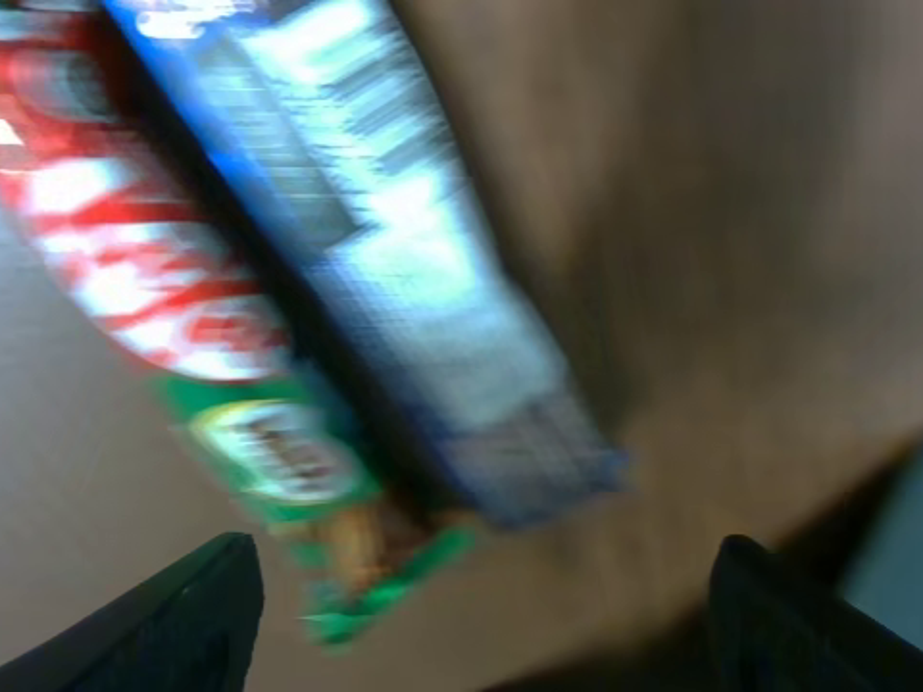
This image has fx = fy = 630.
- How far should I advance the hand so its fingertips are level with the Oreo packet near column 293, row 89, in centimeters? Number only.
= 2.8
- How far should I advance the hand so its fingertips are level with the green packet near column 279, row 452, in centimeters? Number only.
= 2.1
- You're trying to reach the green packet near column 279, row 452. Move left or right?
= left
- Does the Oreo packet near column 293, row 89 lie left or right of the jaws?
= left
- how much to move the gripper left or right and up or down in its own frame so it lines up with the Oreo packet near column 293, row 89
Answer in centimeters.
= left 2.7, up 6.6
